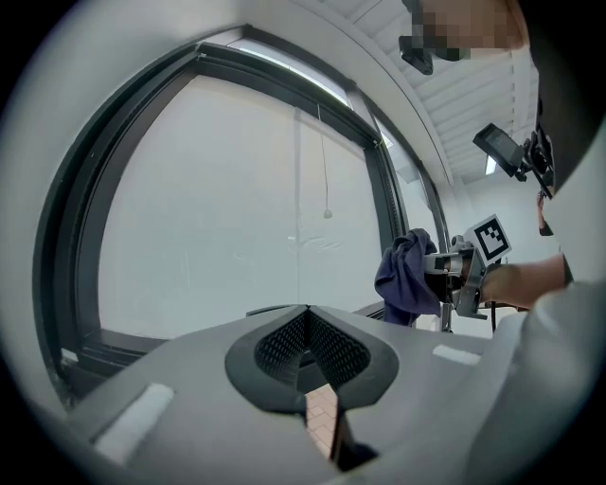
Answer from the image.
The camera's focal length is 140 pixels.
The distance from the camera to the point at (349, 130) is 52.6 centimetres.
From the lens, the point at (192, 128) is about 22.9 centimetres away.
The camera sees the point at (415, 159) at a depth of 162.1 centimetres.
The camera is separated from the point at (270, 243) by 29.3 centimetres.
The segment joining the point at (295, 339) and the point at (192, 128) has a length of 43.8 centimetres.
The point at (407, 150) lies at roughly 148.1 centimetres from the camera.
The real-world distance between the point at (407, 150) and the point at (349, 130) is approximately 168.0 centimetres.
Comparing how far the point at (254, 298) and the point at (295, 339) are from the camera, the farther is the point at (254, 298).
